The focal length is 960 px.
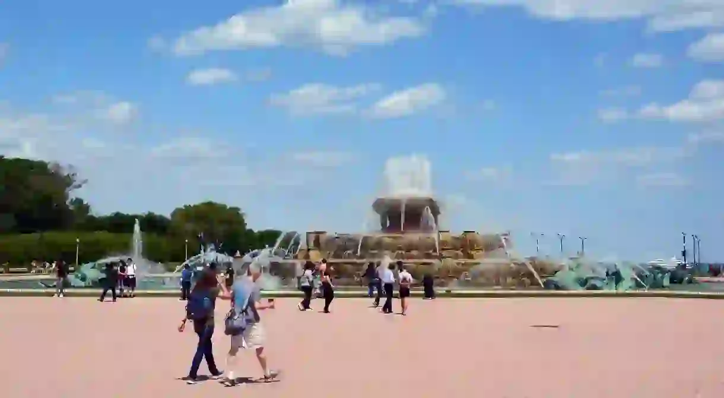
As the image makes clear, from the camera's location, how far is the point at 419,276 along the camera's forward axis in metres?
36.6

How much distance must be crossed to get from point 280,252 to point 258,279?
108 ft

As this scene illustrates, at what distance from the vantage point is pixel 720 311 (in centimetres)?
2470

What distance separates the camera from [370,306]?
25719 mm

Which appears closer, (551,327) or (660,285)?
(551,327)

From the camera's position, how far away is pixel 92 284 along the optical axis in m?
38.7

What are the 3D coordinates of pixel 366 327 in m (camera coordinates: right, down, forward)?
(0.09, 2.49, 18.45)

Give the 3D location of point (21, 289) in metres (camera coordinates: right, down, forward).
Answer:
(-12.45, 3.30, 34.94)

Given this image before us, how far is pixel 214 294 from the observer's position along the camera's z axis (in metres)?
10.8

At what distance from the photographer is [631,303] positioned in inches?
1109

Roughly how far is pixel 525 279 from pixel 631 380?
26.4m

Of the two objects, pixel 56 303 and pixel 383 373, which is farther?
pixel 56 303

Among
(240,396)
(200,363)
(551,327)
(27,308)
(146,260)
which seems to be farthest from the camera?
(146,260)

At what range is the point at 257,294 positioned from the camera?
1073 cm

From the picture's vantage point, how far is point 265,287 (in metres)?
35.4

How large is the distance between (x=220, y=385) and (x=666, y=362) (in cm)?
601

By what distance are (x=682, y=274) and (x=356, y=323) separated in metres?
33.4

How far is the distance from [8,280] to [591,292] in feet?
94.1

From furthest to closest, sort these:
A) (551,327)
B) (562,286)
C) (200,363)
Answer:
(562,286), (551,327), (200,363)

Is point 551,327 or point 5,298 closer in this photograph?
point 551,327

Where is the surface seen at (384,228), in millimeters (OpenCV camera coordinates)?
(1100, 1400, 46000)

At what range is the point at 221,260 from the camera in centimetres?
4681

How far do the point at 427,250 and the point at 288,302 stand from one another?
12936mm
